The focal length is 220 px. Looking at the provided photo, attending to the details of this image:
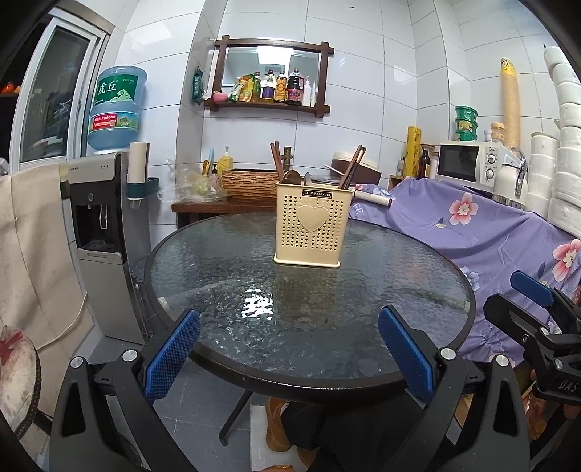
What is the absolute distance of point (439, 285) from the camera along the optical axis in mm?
390

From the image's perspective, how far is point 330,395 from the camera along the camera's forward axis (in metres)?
0.179

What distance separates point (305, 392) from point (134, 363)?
0.173m

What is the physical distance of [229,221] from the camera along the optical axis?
2.305 feet

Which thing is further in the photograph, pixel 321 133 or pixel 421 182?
pixel 321 133

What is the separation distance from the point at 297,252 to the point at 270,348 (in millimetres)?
227

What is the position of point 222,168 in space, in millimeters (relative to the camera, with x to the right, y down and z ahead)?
(-406, -451, 1232)

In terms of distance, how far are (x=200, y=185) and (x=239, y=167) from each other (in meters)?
0.410

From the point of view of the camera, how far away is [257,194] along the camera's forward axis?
981 millimetres

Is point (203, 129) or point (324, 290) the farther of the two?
point (203, 129)

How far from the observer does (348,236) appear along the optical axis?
0.648m

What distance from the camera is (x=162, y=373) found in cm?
6.6

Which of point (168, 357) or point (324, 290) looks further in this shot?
point (324, 290)

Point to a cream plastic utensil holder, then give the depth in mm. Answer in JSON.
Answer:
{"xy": [309, 225], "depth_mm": 411}

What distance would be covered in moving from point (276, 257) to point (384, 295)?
0.219 metres

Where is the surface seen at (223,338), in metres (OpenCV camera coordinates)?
(-0.079, 0.112, 0.240)

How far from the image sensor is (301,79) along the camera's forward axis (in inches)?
41.95

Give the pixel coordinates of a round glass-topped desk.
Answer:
(218, 291)

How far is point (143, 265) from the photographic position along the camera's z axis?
862 millimetres
